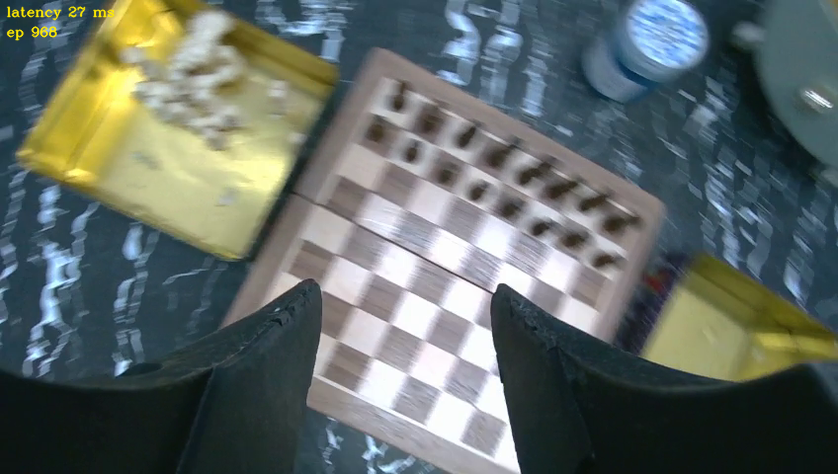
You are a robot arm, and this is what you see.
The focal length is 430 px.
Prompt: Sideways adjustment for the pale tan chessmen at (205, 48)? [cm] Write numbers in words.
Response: Fifteen centimetres to the left.

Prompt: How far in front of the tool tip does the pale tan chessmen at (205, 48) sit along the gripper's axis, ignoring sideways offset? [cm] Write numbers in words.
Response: Twenty-four centimetres.

